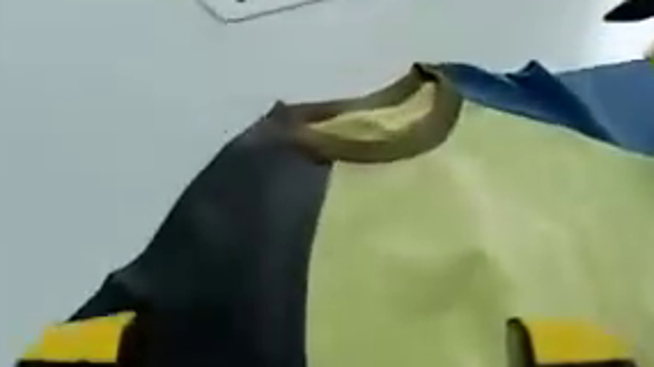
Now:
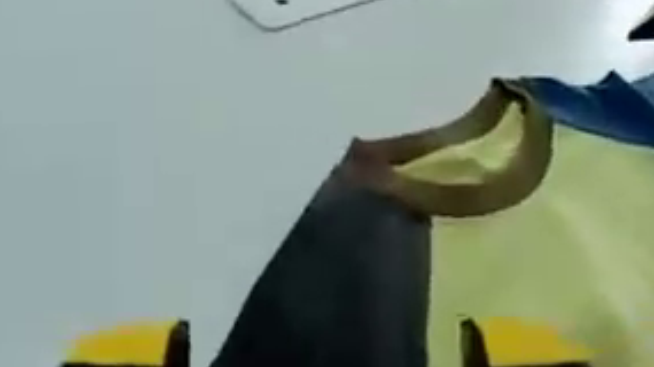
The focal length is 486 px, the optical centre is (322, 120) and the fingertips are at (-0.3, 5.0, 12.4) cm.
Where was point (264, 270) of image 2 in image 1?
[180, 197]
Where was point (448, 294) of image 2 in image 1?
[336, 221]
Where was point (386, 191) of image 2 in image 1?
[297, 141]
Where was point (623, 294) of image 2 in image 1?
[508, 248]
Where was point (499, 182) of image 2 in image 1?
[400, 140]
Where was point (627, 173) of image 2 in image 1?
[532, 144]
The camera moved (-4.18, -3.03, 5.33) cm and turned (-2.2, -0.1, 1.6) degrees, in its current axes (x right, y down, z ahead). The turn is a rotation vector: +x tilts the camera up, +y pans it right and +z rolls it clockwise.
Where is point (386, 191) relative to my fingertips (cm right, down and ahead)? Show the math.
Match in image 1: (297, 141)
Lens distortion: small
Corrected for the turn = (297, 141) rotated by (2.2, 0.1, -1.6) degrees = (298, 123)
Parallax in x = 298 − 386 = -88 px
Pixels from centre = 298 − 322 = -24 px
Depth = (focal length × move right − pixels from centre × move ahead) ÷ parallax = (486 × (-4.18) − (-24) × 5.33) ÷ (-88) = (-2031.48 − (-127.92)) ÷ (-88) = -1903.56 ÷ (-88) = 21.6 cm
Right of the camera = (x − centre x) × depth ÷ focal length = (386 − 322) × 21.6 ÷ 486 = 2.8 cm
Down from the camera = (y − centre y) × depth ÷ focal length = (191 − 120) × 21.6 ÷ 486 = 3.2 cm
From the fingertips = (right, down, depth) − fingertips = (2.8, 3.2, 21.6) − (-0.3, 5.0, 12.4) = (3.1, -1.8, 9.2) cm
Is that point where the fingertips would close? no
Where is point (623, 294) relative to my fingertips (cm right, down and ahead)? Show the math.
Match in image 1: (508, 248)
Lens distortion: too large to triangulate
Estimated depth ≈ 18.4 cm
Right of the camera ≈ 14.0 cm
Down from the camera ≈ 8.1 cm
From the fingertips = (right, down, depth) − fingertips = (14.0, 8.1, 18.4) − (-0.3, 5.0, 12.4) = (14.3, 3.1, 6.0) cm
Is that point where the fingertips would close? no
